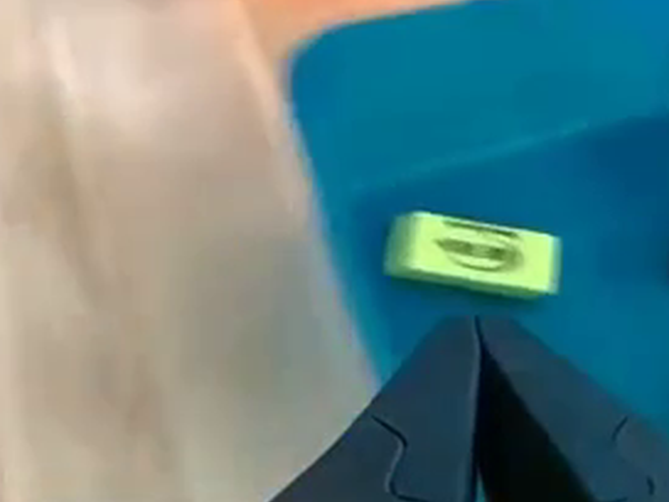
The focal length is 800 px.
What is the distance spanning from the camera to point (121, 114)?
10.77 inches

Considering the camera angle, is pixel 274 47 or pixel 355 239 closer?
pixel 355 239

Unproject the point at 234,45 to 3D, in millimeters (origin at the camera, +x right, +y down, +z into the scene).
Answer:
(-35, -74, 288)

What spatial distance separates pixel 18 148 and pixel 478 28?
0.502 feet

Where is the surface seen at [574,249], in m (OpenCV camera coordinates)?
(0.077, -0.001, 0.249)

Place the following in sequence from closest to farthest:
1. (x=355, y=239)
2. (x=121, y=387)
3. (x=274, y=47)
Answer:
(x=121, y=387) → (x=355, y=239) → (x=274, y=47)

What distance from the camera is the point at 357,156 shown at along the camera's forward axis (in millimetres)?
248

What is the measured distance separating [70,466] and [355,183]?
11.5 cm

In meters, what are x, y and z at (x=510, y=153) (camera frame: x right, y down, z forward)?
(0.060, -0.033, 0.265)

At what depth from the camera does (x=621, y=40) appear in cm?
23.9

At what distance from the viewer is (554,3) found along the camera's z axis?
217 mm

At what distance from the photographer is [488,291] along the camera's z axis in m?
0.240

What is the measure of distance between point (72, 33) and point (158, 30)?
0.030m

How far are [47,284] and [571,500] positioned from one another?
20.7 centimetres

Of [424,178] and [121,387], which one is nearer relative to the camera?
[121,387]

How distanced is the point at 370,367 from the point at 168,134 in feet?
0.345

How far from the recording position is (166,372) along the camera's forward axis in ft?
0.758

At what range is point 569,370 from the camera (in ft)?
0.279

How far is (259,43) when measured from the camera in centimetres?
28.9

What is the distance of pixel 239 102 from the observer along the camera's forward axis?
276 millimetres

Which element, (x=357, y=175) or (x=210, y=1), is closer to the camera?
(x=357, y=175)

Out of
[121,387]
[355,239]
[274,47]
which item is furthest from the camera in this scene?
[274,47]

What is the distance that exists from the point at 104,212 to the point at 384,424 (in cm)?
19.9
